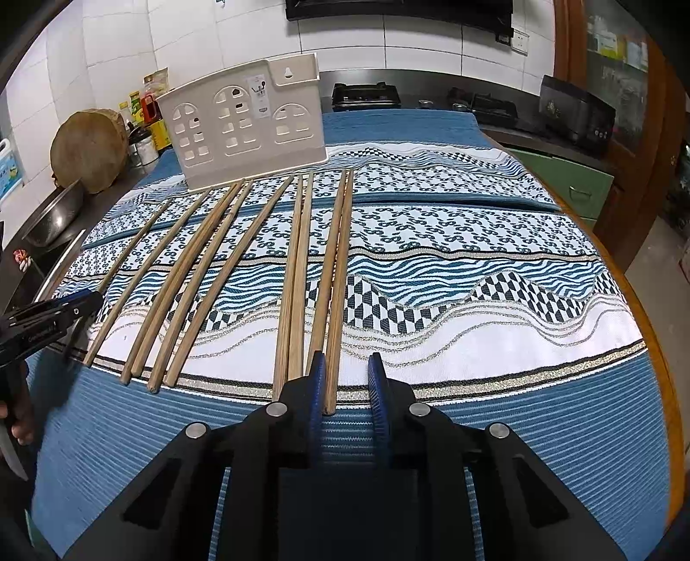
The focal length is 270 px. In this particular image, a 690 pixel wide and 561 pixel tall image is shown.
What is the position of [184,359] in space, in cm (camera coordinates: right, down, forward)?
(-9.9, 4.1, 14.1)

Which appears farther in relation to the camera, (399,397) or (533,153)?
(533,153)

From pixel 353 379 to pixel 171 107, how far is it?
333 millimetres

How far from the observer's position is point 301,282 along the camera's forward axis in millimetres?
170

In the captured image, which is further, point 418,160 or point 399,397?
point 418,160

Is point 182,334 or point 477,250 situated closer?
point 182,334

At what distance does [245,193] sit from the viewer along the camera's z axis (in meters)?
0.253

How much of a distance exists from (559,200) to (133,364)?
1.496 feet

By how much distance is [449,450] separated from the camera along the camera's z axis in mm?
58

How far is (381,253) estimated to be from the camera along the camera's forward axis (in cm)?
18.6

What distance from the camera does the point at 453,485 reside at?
4.6 cm

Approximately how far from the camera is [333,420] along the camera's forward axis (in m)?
0.117

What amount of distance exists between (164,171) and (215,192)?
0.248 metres

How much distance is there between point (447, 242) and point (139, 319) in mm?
248

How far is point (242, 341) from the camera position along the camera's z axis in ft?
0.486

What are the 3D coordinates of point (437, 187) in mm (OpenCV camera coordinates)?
(92, -104, 234)

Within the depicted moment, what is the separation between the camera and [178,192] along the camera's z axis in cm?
30.1
